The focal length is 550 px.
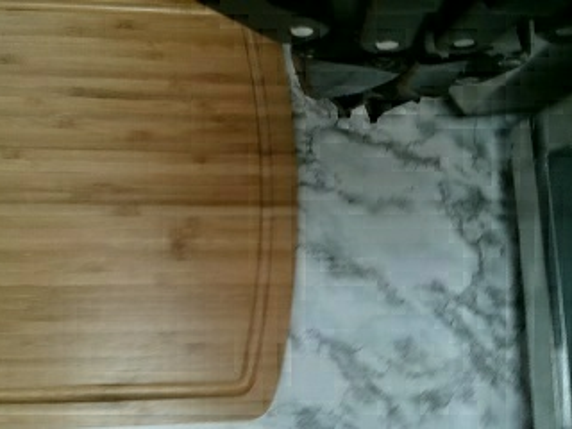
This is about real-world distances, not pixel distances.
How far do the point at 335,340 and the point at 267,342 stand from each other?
5.3 centimetres

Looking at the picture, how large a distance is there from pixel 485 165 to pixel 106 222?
281 mm

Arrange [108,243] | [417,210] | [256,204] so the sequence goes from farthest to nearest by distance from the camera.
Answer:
[417,210]
[256,204]
[108,243]

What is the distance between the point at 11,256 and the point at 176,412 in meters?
0.141

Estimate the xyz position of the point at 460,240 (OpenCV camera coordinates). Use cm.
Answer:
(12.8, 1.9, 41.2)

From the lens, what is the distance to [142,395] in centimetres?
33.7

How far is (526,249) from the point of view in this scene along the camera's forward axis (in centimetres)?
37.7

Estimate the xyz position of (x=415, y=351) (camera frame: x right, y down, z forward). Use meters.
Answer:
(0.090, 0.095, 0.390)

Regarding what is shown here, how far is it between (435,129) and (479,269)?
0.110 meters

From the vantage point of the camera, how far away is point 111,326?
34.1 cm

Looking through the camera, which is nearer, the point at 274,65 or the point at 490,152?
the point at 274,65

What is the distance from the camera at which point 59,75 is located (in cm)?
36.6

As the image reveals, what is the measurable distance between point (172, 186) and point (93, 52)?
108mm

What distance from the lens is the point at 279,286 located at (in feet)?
1.194

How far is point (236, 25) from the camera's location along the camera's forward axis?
396 millimetres

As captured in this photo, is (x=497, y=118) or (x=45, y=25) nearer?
(x=45, y=25)

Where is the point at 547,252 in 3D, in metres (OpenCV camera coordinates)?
(0.169, 0.025, 0.365)

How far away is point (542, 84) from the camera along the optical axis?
1.234 ft

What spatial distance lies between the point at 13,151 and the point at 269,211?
17.1cm

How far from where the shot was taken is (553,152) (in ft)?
1.221

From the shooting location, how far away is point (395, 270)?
15.72 inches

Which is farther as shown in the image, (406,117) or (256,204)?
(406,117)

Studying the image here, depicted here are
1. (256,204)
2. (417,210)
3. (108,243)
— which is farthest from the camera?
(417,210)
